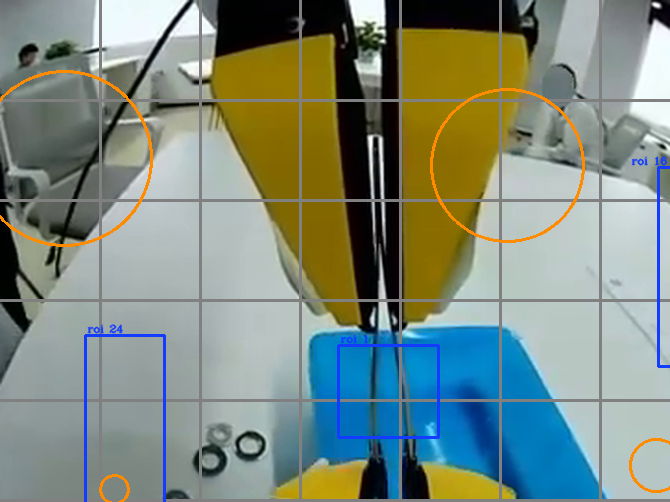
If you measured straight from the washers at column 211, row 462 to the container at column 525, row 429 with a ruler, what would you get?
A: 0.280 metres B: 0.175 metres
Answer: B
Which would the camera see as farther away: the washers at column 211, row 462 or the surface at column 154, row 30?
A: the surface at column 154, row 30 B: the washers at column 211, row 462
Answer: A
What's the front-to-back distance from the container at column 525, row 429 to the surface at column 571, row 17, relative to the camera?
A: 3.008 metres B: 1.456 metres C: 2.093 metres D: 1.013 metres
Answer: A
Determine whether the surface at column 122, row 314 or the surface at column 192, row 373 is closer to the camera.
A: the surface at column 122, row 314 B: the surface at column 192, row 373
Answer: B
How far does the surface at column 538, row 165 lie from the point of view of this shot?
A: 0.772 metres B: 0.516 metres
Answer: A
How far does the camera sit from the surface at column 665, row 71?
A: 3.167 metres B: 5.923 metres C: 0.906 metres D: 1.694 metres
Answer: A
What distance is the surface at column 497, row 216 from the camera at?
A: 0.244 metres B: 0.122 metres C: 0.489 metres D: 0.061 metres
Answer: C
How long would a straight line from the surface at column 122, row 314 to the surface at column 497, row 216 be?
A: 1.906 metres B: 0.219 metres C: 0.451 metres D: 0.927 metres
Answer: C
